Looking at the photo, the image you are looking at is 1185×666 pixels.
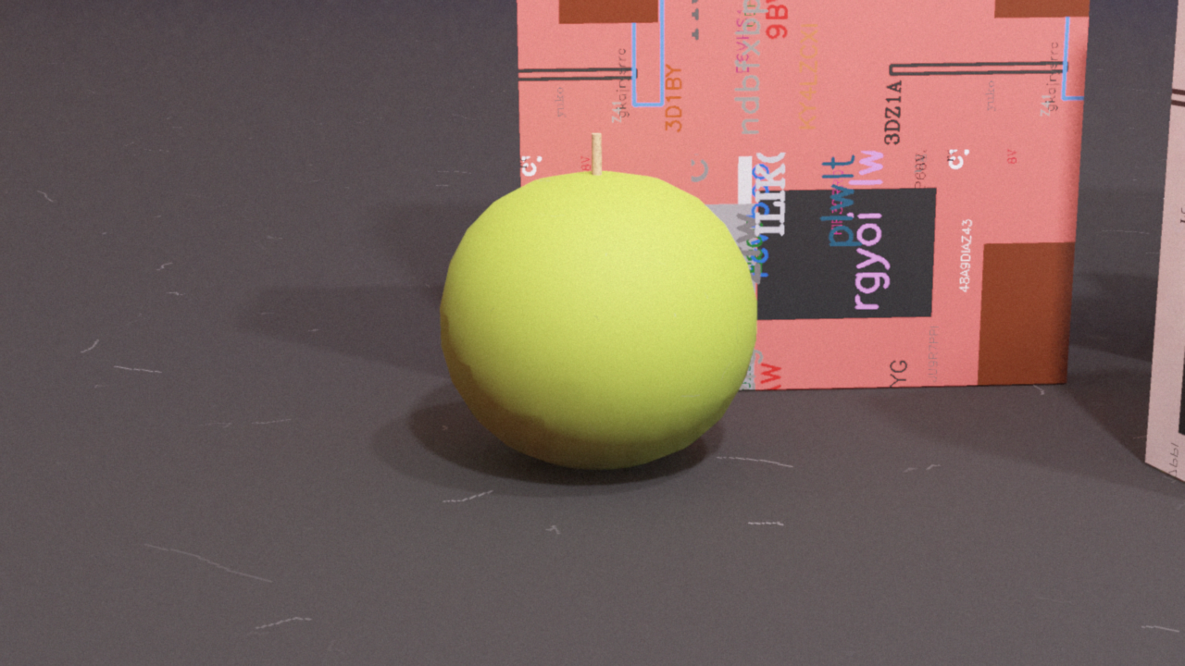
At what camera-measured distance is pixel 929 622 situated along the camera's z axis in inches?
13.42

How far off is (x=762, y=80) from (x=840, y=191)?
3.9 centimetres

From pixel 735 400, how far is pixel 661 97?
0.293 ft

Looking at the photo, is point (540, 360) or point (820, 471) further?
point (820, 471)

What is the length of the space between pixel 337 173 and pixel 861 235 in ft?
1.571

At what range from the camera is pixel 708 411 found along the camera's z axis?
1.366ft

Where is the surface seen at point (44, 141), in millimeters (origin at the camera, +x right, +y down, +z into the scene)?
(-336, -117, 1050)

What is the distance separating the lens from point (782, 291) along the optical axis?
19.46 inches

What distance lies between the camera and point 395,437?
46.2 centimetres

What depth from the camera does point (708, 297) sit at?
40.5 centimetres

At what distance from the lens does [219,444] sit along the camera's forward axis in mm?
458

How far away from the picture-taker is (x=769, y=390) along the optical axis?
502mm

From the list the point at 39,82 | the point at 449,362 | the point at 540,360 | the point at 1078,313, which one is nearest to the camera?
the point at 540,360

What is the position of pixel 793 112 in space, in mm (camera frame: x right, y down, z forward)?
(57, -62, 482)

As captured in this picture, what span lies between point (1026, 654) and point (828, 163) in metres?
0.194

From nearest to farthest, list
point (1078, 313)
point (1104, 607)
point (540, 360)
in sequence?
point (1104, 607)
point (540, 360)
point (1078, 313)

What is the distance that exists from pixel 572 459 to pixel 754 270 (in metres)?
0.104

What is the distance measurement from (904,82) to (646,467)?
5.35 inches

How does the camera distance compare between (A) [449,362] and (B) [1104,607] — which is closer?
(B) [1104,607]

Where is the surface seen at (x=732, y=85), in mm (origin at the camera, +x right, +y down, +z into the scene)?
(39, -69, 479)

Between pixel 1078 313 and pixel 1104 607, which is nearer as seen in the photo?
pixel 1104 607

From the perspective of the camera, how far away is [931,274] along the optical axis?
1.623 ft

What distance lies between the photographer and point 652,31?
475 millimetres
